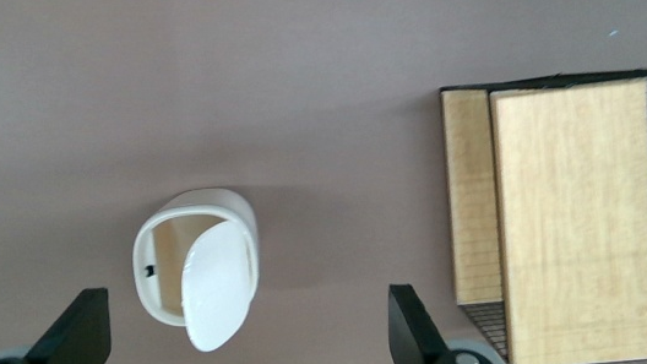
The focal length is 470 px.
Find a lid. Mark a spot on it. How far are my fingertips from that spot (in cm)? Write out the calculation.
Where the fingertips would meet: at (253, 283), depth ≈ 15.5 cm
Lid: at (217, 270), depth ≈ 49.0 cm
Forward = object depth - fingertip depth = 49.0 - 15.5 = 33.5 cm
Right of the fingertips ≈ -5.9 cm
Down from the fingertips ≈ 10.2 cm
Straight-line distance = sqrt(forward^2 + right^2 + down^2) = sqrt(33.5^2 + (-5.9)^2 + 10.2^2) = 35.5 cm
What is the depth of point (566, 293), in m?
0.48
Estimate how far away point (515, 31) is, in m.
0.63
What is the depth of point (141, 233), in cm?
50.6
